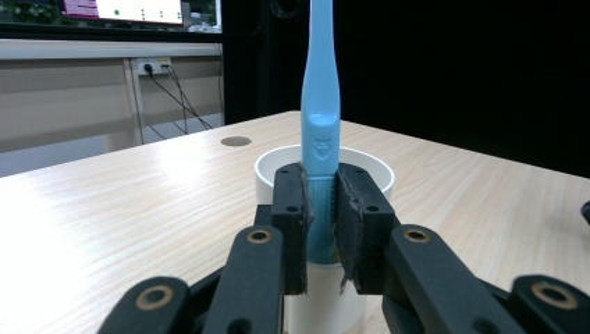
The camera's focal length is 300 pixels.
Of the two, the point at (263, 109) and the toothbrush at (320, 131), the farther is the point at (263, 109).
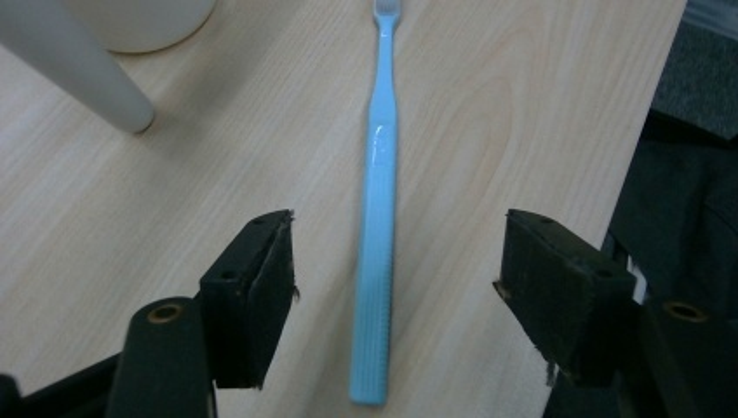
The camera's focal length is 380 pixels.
Of the two, the point at (308, 335) and the point at (650, 155), the farther is the point at (650, 155).
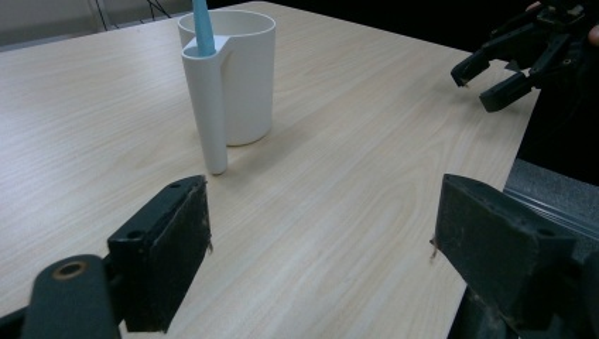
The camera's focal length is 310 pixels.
Of the two, the point at (288, 219) and the blue toothbrush at (201, 26), the farther is the point at (288, 219).
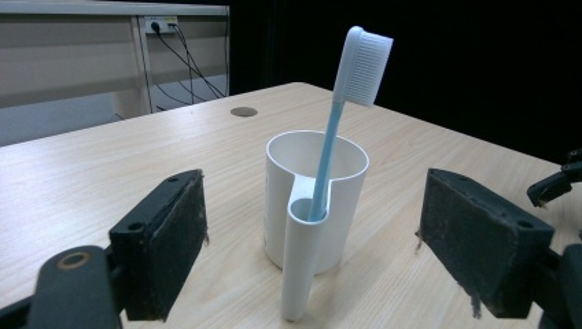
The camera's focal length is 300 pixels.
Of the two, the narrow white tube at (299, 273) and the toothbrush at (336, 117), the farther is the narrow white tube.
